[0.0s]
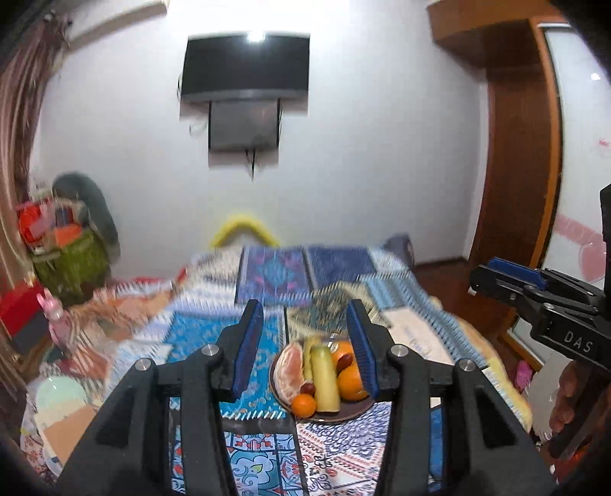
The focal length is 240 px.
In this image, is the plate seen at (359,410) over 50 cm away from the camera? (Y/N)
N
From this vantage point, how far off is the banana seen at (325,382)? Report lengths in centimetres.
30.7 cm
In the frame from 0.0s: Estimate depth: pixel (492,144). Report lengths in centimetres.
147.9 cm
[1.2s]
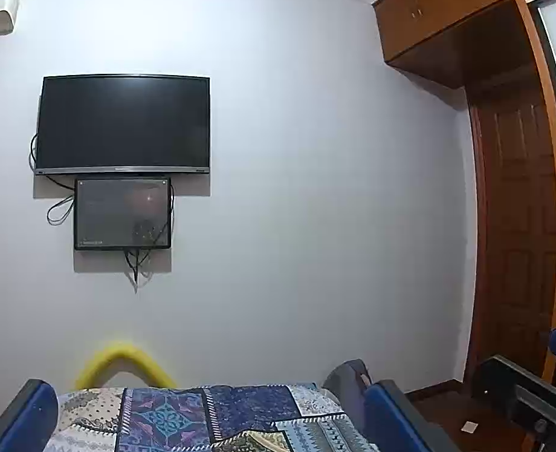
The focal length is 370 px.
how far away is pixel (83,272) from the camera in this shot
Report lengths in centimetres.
136.9 cm
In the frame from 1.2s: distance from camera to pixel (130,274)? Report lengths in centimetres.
144.7 cm
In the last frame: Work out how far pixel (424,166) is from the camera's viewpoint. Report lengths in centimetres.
210.8 cm
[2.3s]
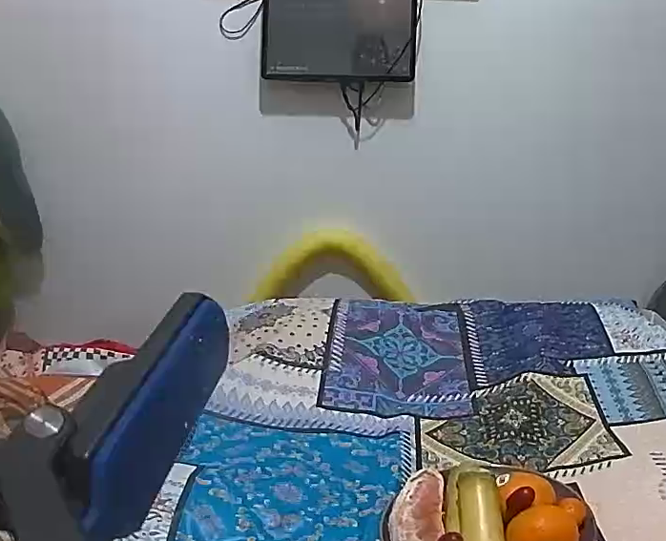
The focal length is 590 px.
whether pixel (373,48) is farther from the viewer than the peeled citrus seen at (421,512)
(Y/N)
Y
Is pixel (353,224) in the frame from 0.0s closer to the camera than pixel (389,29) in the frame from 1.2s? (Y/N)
Y
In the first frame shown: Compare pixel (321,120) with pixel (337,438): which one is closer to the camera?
pixel (337,438)
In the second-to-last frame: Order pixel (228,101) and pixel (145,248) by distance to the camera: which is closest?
pixel (145,248)
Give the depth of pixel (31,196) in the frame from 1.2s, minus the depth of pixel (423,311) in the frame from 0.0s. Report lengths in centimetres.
74.5 cm
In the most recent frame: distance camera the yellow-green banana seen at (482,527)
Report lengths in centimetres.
45.6 cm
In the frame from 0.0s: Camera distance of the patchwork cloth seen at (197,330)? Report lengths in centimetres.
43.6 cm
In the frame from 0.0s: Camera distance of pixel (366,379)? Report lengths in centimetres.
7.2 cm
